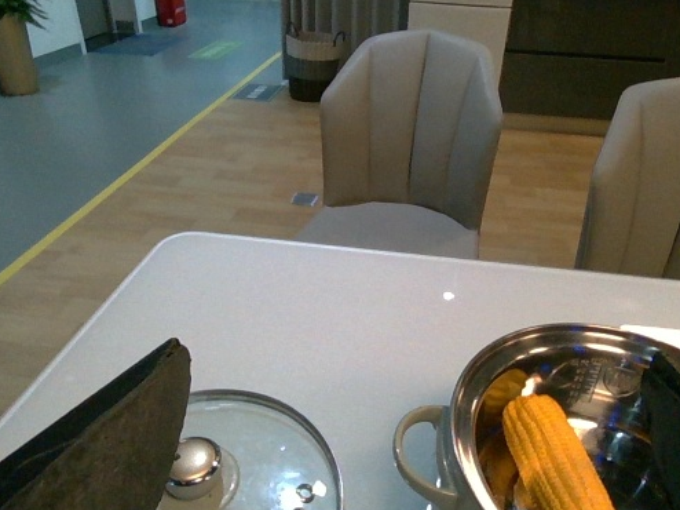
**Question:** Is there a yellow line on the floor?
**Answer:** Yes, a yellow line runs along the floor on the left.

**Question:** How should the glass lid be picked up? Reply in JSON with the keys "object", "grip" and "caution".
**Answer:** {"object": "glass lid", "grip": "hold the round knob in the middle", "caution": "lift gently and keep it level, as glass can break"}

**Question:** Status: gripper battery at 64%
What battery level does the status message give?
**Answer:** 64%

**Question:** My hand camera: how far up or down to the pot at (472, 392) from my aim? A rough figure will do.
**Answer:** down by 215 millimeters

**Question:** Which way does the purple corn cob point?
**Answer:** The corn cob is yellow, not purple.

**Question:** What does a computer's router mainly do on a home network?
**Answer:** It directs data between devices and the internet.

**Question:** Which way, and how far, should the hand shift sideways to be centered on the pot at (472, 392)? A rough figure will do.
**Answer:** right by 70 millimeters

